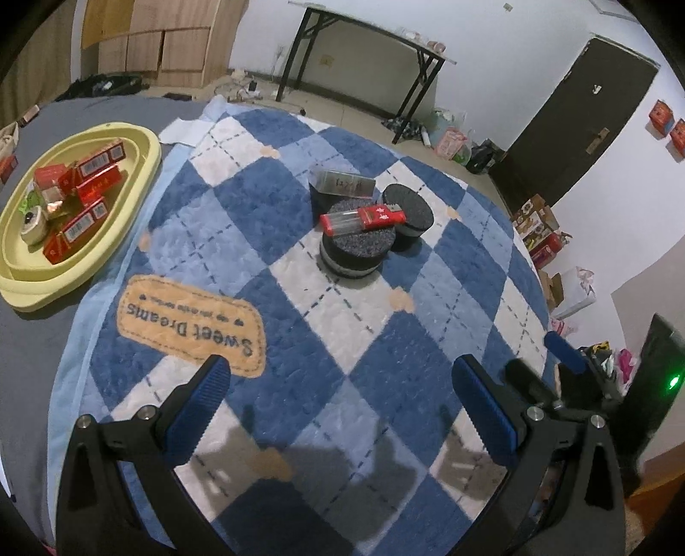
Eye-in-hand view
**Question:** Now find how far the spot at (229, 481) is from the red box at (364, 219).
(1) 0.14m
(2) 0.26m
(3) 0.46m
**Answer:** 2

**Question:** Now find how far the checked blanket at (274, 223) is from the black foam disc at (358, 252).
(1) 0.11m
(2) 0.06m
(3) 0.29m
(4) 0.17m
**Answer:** 1

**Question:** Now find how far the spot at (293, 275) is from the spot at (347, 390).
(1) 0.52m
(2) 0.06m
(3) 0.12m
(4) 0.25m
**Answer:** 3

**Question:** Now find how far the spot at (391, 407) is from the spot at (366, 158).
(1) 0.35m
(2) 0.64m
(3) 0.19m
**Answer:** 1

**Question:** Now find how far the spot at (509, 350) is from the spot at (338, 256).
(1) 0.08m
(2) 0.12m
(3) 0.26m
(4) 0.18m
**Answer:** 3

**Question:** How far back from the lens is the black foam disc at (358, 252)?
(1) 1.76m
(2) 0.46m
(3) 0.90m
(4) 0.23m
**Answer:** 4

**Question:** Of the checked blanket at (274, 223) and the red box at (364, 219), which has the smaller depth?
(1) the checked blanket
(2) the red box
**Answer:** 2

